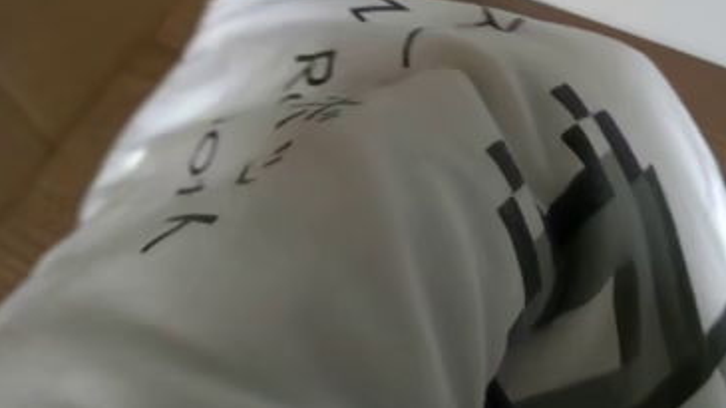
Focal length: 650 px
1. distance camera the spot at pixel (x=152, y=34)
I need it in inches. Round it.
That's 16 in.
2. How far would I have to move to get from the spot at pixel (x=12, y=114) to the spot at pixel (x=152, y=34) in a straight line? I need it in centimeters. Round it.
Somewhere around 10 cm.
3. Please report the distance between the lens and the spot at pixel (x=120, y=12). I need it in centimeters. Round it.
It's 38 cm away.
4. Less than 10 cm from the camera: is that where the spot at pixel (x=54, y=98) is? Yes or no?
no
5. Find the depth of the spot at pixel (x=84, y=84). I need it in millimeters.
It's about 374 mm away.
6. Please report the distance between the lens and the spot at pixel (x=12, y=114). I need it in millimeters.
Approximately 333 mm.
